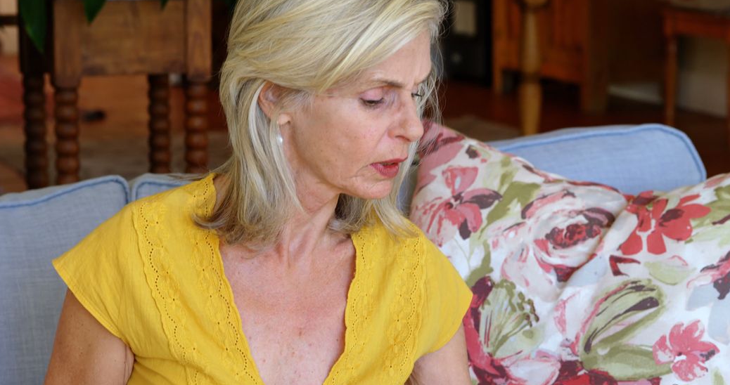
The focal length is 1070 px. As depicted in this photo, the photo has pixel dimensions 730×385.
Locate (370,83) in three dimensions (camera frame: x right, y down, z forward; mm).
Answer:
(6, -124, 1220)

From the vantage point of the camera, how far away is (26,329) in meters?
1.49

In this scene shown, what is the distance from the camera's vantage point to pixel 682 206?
148 centimetres

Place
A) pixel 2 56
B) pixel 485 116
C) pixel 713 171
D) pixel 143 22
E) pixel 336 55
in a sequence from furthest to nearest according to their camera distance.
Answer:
pixel 2 56 > pixel 485 116 > pixel 713 171 > pixel 143 22 > pixel 336 55

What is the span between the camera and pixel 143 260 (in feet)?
4.21

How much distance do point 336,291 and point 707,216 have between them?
51 centimetres

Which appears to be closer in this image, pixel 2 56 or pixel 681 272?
pixel 681 272

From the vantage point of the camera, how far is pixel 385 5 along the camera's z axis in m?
1.20

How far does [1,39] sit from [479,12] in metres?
4.17

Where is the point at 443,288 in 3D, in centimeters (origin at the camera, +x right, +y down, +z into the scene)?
(11, 13, 145)

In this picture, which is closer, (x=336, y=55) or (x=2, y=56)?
(x=336, y=55)

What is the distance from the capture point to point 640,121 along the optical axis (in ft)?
18.5

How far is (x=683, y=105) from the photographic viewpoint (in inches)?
237

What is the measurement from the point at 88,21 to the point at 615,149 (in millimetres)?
1256

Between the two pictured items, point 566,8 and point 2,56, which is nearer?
point 566,8

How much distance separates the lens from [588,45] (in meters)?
5.98

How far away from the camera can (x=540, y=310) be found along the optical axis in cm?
150

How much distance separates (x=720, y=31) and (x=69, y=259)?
4.14 m

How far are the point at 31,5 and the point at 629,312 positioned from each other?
5.19 feet

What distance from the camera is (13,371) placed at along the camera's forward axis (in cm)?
147

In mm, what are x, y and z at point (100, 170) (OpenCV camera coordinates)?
(-1170, -98, 4734)

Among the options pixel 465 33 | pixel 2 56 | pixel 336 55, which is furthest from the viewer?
pixel 2 56

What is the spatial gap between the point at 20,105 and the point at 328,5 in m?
5.59
